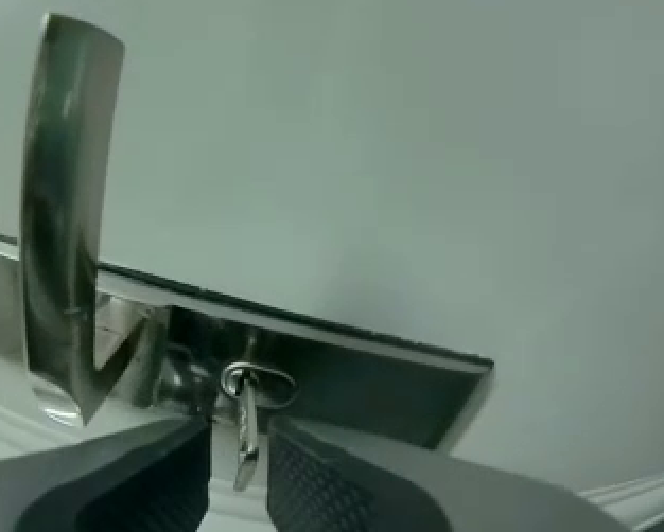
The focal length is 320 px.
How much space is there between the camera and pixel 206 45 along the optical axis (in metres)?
0.111

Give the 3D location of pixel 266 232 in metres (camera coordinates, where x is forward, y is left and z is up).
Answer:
(0.137, 0.028, 0.015)

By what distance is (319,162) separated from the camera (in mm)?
133

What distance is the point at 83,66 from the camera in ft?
0.180

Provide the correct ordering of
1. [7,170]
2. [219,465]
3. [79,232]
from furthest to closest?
1. [219,465]
2. [7,170]
3. [79,232]

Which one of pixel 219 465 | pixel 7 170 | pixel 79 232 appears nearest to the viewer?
pixel 79 232

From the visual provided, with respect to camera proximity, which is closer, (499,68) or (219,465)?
(499,68)

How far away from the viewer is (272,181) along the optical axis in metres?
0.132

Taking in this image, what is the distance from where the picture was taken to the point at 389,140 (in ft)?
0.447

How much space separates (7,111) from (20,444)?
0.219m

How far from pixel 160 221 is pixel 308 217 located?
0.066 m

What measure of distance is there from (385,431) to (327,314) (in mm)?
77

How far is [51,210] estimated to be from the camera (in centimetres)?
6.0

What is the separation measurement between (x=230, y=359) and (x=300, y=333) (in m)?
0.034

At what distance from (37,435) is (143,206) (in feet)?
0.594

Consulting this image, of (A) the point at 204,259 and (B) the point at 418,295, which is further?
(B) the point at 418,295

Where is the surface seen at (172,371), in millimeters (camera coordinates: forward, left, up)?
(135, 74, -52)

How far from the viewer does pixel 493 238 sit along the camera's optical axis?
0.158 metres

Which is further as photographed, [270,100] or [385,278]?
[385,278]

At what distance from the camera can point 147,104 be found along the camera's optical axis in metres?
0.112

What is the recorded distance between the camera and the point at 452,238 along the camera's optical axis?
0.154 m

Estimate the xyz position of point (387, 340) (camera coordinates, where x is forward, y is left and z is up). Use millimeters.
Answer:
(160, -28, -36)

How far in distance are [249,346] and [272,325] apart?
0.014 metres
